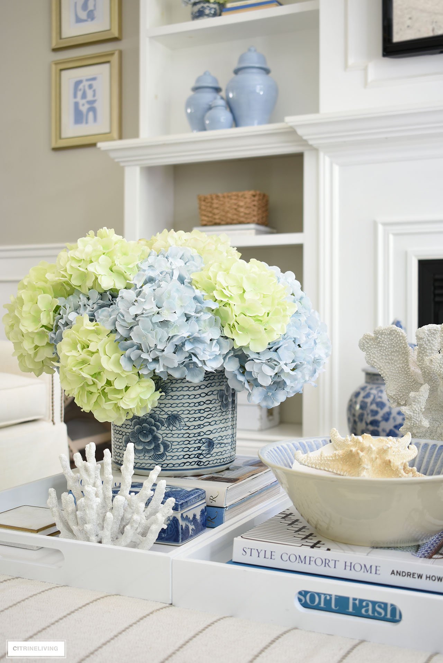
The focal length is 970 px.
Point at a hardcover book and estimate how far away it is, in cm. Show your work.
Pixel: (229, 481)
Endpoints: (169, 485), (273, 475)
Apparent span = sqrt((273 - 169)^2 + (485 - 475)^2) = 104 px
Actual span ≈ 16.0 cm
Depth = focal length * actual span / apparent span = 970 * 16.0 / 104 = 149.2 cm
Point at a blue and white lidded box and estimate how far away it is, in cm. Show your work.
Pixel: (181, 514)
Endpoints: (119, 485), (204, 530)
Apparent span = sqrt((204 - 119)^2 + (530 - 485)^2) = 96 px
Actual span ≈ 13.5 cm
Depth = focal length * actual span / apparent span = 970 * 13.5 / 96 = 136.4 cm
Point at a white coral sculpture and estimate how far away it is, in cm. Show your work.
Pixel: (107, 509)
Endpoints: (51, 488), (165, 518)
Apparent span = sqrt((165 - 51)^2 + (518 - 488)^2) = 118 px
Actual span ≈ 15.9 cm
Depth = focal length * actual span / apparent span = 970 * 15.9 / 118 = 130.7 cm
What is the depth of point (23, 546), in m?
1.353
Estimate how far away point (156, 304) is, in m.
1.414
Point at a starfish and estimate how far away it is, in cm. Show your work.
Pixel: (362, 456)
Endpoints: (296, 455), (414, 457)
Apparent span = sqrt((414 - 296)^2 + (457 - 455)^2) = 118 px
Actual span ≈ 15.0 cm
Depth = focal length * actual span / apparent span = 970 * 15.0 / 118 = 123.3 cm
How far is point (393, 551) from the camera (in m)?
1.208
